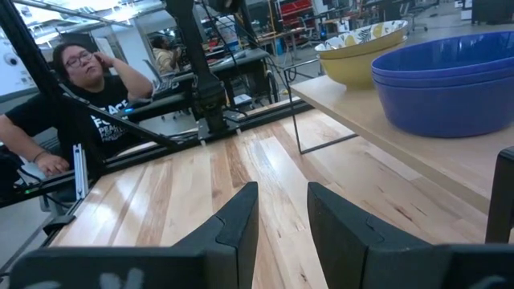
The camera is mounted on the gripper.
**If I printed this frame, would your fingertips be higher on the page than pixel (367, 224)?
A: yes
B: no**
A

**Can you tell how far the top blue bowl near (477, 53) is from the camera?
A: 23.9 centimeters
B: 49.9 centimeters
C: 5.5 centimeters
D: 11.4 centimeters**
A

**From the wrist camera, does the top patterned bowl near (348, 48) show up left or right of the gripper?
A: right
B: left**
A

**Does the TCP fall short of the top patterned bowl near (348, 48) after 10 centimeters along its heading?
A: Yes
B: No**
A

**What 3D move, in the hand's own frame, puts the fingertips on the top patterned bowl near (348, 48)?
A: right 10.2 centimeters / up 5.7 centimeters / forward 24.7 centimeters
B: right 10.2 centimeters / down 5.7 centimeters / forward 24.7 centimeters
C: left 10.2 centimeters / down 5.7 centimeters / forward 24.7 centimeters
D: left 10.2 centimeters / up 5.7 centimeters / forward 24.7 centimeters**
A

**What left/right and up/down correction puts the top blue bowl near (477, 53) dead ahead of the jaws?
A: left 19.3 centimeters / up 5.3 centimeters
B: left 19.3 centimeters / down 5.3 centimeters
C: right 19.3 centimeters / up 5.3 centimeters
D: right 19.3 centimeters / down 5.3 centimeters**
C

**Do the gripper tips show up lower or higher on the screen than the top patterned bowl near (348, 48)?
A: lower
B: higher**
A

